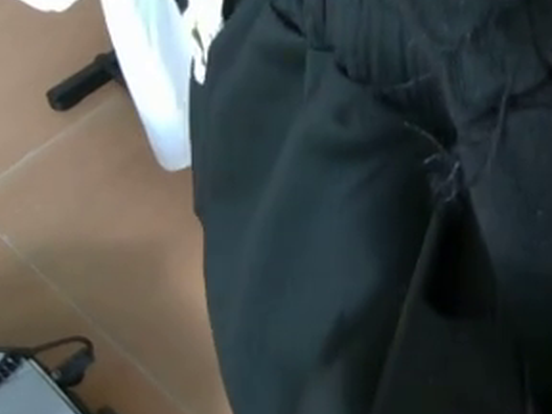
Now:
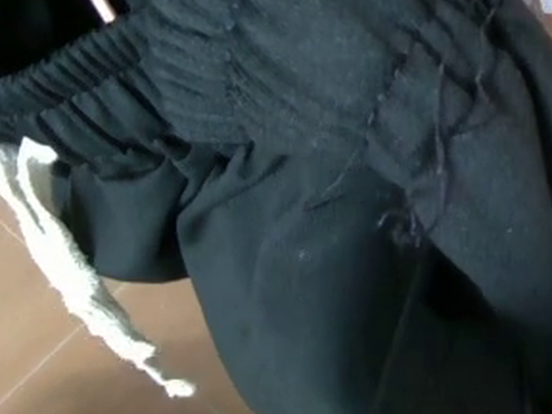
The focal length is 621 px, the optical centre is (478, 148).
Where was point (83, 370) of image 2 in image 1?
out of view
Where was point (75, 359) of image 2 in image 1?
out of view
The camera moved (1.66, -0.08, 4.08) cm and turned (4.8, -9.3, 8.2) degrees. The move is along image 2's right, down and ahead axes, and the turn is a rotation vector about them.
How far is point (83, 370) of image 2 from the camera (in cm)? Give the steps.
Same point in image 1: out of view, so can't triangulate
Depth: about 102.5 cm
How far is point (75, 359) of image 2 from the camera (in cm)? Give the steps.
Same point in image 1: out of view, so can't triangulate
Depth: about 103.1 cm
